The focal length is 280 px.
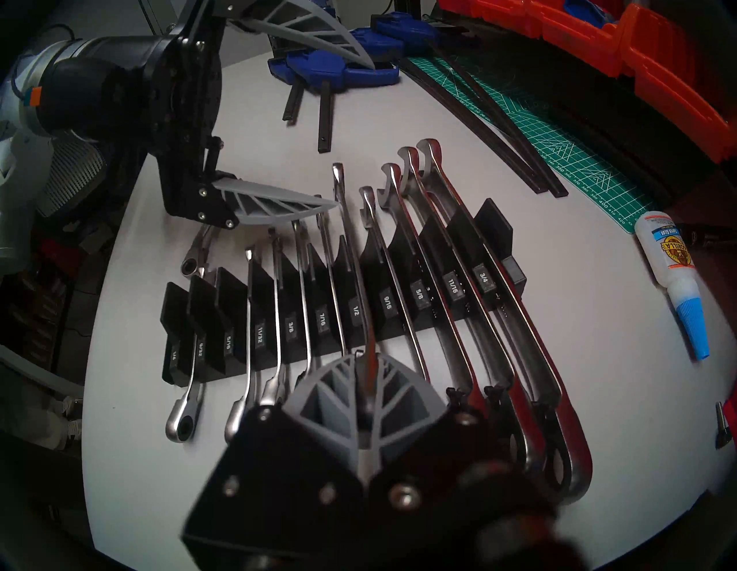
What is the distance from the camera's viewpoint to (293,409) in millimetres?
78

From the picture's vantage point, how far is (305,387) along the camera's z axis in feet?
0.283

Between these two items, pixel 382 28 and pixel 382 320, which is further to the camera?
pixel 382 28

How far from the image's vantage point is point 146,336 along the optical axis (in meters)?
0.193

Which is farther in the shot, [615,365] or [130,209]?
[130,209]

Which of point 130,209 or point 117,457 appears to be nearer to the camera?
point 117,457

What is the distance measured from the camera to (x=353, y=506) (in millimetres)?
48

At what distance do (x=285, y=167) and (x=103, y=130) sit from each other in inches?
6.81

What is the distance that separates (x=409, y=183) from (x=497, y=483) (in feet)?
0.635

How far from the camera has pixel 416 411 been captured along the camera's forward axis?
0.083 m

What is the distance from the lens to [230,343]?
152mm

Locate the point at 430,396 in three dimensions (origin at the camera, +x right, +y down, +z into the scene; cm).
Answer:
(2.1, 3.5, 8.4)

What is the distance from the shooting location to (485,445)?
0.212ft

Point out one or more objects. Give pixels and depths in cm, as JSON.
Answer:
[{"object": "long wrench", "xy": [344, 223], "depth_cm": 20.0}]

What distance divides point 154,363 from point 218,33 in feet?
0.698

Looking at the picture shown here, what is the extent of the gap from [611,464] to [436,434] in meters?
0.126

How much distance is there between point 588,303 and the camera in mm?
158

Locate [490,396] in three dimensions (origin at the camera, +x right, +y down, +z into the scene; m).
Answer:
(0.059, 0.053, 0.124)
